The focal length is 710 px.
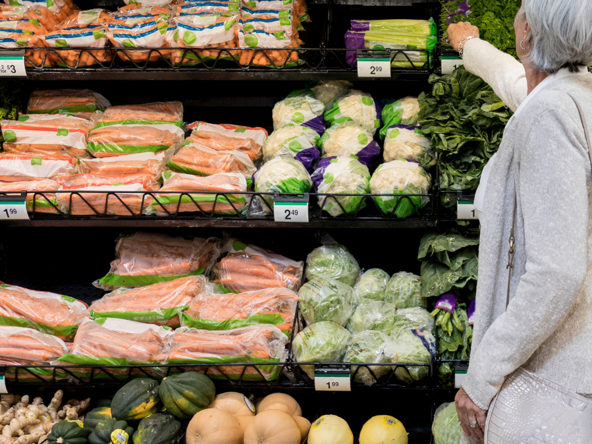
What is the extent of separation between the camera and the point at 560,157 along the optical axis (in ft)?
4.54

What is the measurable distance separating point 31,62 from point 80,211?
56 cm

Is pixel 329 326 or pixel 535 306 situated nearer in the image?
pixel 535 306

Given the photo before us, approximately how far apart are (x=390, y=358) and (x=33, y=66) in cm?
161

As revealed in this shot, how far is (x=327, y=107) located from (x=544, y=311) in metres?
1.64

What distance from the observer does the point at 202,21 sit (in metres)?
2.55

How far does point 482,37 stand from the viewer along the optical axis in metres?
2.50

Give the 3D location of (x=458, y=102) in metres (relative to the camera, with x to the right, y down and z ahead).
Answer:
(0.58, -0.43, 2.50)

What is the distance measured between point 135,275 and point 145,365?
1.53ft

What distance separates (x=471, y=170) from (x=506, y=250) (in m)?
0.88

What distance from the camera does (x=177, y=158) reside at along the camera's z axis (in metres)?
2.62

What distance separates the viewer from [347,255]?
2.76 m

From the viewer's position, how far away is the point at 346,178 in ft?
7.96

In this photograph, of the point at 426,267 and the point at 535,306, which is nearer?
the point at 535,306

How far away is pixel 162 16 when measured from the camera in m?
2.62

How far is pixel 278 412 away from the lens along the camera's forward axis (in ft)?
7.58

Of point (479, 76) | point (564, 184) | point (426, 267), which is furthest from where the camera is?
point (426, 267)

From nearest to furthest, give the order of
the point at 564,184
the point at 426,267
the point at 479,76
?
the point at 564,184 → the point at 479,76 → the point at 426,267

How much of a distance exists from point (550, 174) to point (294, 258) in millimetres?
1757

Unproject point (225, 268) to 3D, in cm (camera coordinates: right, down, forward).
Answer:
(-27, 18, 276)

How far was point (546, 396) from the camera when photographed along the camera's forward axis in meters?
1.50

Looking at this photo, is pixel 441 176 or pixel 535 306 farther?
pixel 441 176

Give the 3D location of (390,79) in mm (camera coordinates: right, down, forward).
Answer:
(356, -537, 2647)
